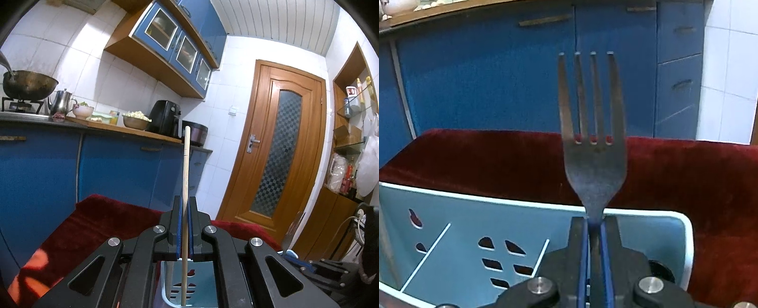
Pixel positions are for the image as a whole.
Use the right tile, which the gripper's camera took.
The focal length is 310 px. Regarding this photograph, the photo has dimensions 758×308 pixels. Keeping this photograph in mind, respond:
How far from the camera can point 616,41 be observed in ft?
2.931

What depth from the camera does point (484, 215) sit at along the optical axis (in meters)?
0.154

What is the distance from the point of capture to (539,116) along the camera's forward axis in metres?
0.810

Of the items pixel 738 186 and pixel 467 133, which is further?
pixel 467 133

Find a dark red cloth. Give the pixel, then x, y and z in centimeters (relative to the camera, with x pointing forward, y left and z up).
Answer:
[751,201], at (27.0, -18.4, -4.9)

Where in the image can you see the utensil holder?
[470,216]

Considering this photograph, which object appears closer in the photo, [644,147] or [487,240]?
[487,240]

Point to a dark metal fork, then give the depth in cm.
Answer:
(592, 151), 12.0 cm

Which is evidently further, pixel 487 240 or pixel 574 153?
pixel 487 240

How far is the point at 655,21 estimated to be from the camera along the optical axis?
97.8 cm

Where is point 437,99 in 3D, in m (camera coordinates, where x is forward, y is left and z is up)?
(0.612, 0.281, 0.115)

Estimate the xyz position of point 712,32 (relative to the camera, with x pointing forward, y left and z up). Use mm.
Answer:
(1200, -644, 546)

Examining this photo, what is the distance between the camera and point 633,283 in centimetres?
7.8

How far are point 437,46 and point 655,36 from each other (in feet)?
2.471

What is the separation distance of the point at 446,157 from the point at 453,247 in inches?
10.64

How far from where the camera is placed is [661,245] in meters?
0.131

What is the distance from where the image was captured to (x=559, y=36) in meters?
0.758

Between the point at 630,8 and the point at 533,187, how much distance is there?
765mm

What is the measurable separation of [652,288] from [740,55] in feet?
4.506

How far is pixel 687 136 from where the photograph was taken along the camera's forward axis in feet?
4.666
